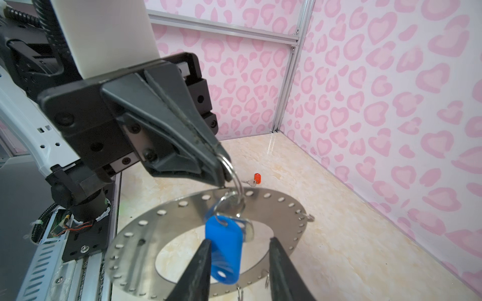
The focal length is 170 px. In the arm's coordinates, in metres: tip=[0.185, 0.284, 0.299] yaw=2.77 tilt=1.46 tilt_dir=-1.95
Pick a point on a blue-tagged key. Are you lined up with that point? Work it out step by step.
Blue-tagged key: at (225, 250)
Where the gripper would land if lowered vertically: (237, 247)
Gap right in the picture ≈ -0.007 m
Gap up in the picture ≈ -0.002 m
Picture right, in the arm's axes = (cos(yaw), sin(yaw)) = (cos(2.77), sin(2.77)) = (-0.932, 0.363)
Picture up, in the arm's axes = (-sin(yaw), cos(yaw)) = (-0.363, -0.932)
Move = gap right × picture right + gap up × picture up = -0.007 × (-0.932, 0.363) + (-0.002) × (-0.363, -0.932) = (0.007, -0.001) m
Target = tip + move = (0.185, 0.284) + (0.007, -0.001) = (0.192, 0.283) m
Length of the move = √(0.007² + (-0.001)²) = 0.007 m
Lined up (within 0.02 m)? 0.007 < 0.02, so yes
